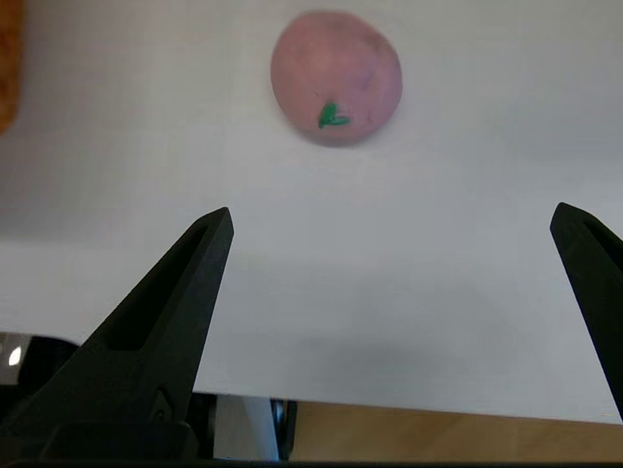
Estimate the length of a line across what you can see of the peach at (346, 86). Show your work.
Actual span ~ 7.9 cm
Edge pixels: (280, 35), (388, 120)
Span in the image = sqrt((388 - 280)**2 + (120 - 35)**2) = 137 px
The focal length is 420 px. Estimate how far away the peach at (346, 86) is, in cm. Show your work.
Distance from the camera = focal length * actual span / span in the image = 420 * 7.9 / 137 = 24.2 cm
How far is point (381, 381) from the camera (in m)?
0.28
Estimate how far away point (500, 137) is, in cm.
28.5
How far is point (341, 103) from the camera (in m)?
0.23
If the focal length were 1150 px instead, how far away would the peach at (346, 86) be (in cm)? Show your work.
Distance from the camera = focal length * actual span / span in the image = 1150 * 7.9 / 137 = 66.3 cm
